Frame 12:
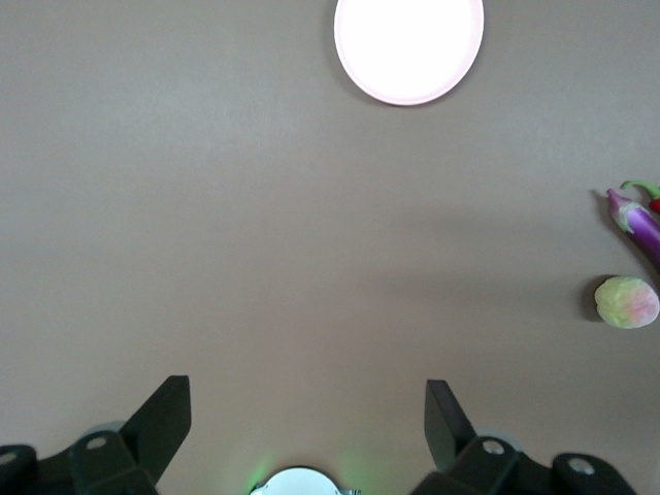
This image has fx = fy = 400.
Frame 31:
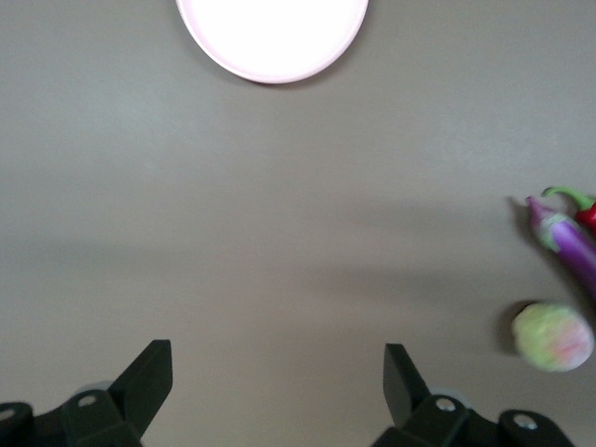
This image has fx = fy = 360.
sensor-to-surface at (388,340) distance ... 46 cm.
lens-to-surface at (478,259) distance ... 45 cm.
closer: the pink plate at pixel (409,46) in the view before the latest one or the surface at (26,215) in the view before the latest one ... The pink plate at pixel (409,46) in the view before the latest one.
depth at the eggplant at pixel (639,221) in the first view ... 56 cm.
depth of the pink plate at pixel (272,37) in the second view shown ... 38 cm.
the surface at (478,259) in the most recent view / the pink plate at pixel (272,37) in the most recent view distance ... 35 cm.
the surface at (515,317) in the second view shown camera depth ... 46 cm.
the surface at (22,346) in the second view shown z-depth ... 45 cm.
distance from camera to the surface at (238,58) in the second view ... 39 cm.
